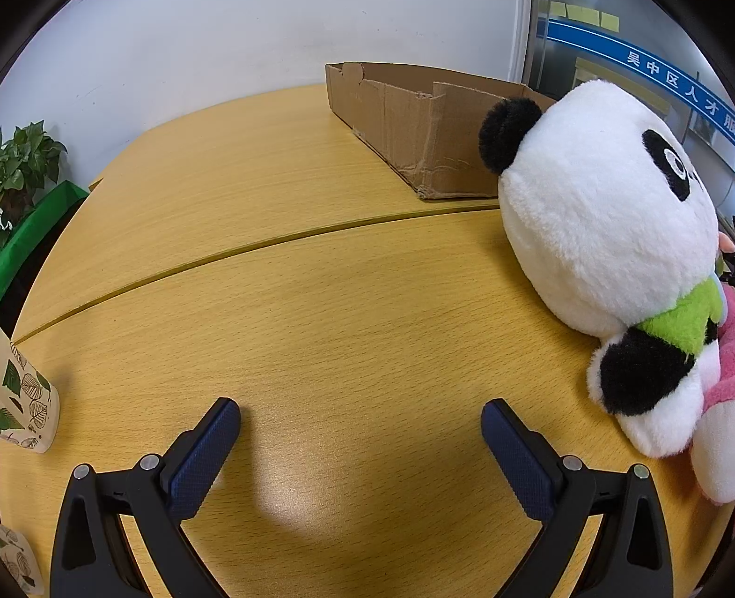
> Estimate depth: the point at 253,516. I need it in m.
0.076m.
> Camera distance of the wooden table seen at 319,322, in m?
Approximately 0.130m.
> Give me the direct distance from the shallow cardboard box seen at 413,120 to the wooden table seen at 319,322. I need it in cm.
The distance is about 14.8cm.
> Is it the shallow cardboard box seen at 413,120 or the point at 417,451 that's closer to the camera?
The nearer one is the point at 417,451.
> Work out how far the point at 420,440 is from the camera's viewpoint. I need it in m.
The point at 420,440 sits about 0.097m away.
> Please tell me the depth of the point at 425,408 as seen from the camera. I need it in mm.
I'd estimate 105mm.
